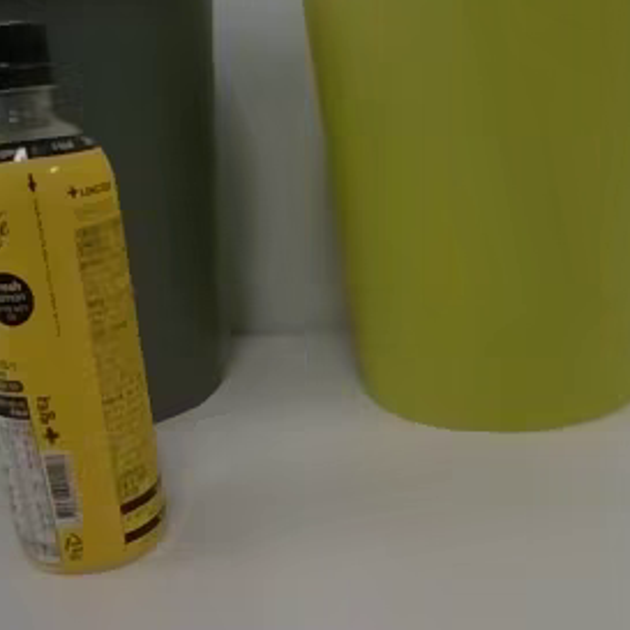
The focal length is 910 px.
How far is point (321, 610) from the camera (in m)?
0.330
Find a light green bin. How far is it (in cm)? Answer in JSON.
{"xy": [511, 155], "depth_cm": 39.3}
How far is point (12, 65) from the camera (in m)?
0.304
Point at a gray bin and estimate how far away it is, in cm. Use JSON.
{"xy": [169, 190], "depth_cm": 46.8}
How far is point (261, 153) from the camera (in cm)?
60.0
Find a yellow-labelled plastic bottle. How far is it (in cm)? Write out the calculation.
Pixel: (54, 351)
Edges: (2, 26), (90, 571)
Size in pixels = √((90 − 2)² + (571 − 26)²) = 552 px
Real size ≈ 20.3 cm
Depth = focal length × real size / size in pixels = 910 × 20.3 / 552 = 33.5 cm
